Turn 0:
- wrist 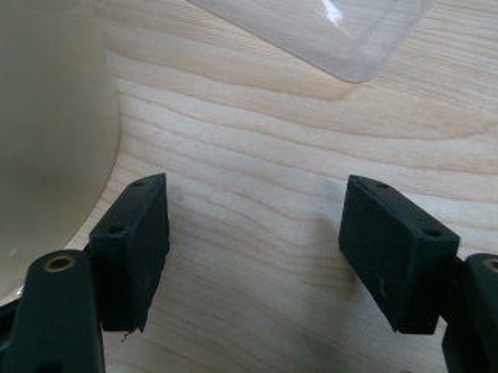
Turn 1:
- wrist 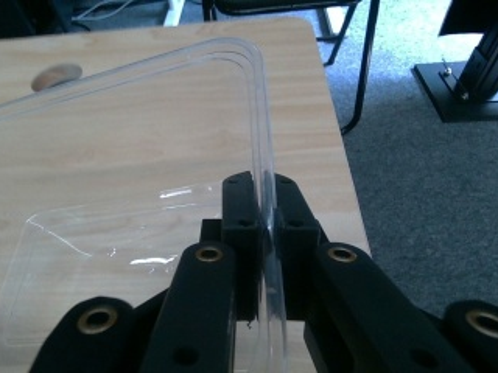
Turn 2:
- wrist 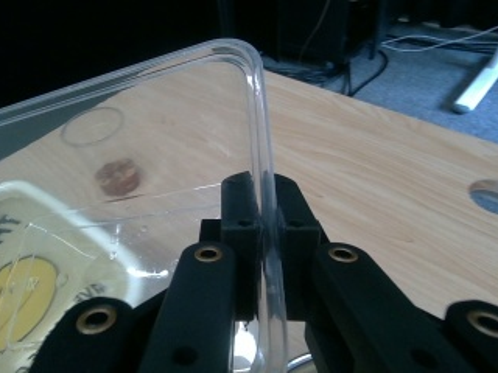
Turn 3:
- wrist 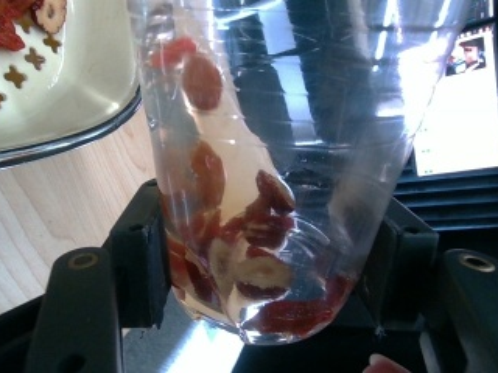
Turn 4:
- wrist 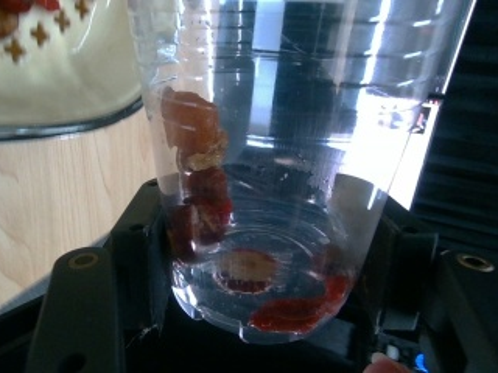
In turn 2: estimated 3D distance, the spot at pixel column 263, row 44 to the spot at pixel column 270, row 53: 0.05m
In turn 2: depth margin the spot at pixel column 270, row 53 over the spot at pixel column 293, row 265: 1.47m
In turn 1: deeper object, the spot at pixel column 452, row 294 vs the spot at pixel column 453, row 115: the spot at pixel column 453, row 115
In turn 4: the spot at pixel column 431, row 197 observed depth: 2.34m
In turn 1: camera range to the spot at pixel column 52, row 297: 0.18m
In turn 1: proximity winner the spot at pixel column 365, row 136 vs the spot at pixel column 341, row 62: the spot at pixel column 365, row 136
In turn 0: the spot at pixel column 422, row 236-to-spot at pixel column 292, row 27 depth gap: 0.09m
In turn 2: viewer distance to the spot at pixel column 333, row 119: 0.48m
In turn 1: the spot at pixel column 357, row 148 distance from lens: 1.05m
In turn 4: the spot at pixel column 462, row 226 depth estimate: 2.32m
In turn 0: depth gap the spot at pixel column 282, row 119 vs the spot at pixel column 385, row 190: 0.04m
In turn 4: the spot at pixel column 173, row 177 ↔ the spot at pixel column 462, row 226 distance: 2.67m
